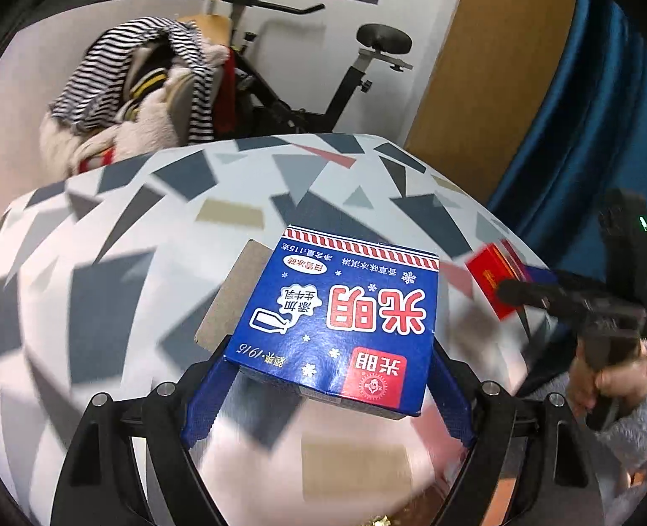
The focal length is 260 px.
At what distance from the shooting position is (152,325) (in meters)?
0.191

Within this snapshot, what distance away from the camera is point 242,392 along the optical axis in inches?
6.89

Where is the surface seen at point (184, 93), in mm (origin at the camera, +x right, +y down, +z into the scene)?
(-330, -404, 454)

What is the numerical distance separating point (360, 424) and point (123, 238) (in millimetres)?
318

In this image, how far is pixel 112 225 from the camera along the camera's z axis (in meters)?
0.254

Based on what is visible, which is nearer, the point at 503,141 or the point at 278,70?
the point at 503,141

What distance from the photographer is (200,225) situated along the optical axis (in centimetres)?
28.4

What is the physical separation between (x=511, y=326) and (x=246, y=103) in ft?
3.799

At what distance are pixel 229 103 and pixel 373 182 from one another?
26.64 inches

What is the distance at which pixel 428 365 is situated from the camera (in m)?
0.095

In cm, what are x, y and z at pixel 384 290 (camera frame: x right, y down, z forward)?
(2.8, 1.3, 11.7)

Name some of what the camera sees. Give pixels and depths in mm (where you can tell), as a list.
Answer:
- patterned table (118, 238): 242 mm
- blue box (342, 319): 109 mm
- blue curtain (582, 133)
- exercise bike (363, 70): 756 mm
- red carton (494, 276): 164 mm
- wooden panel (489, 91): 448 mm

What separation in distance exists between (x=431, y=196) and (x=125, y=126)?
0.754 m

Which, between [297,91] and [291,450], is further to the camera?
[297,91]

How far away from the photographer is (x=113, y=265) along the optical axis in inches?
8.57

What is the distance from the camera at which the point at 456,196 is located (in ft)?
1.562

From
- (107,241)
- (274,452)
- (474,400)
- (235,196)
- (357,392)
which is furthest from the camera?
(235,196)

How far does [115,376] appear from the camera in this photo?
15.0 centimetres
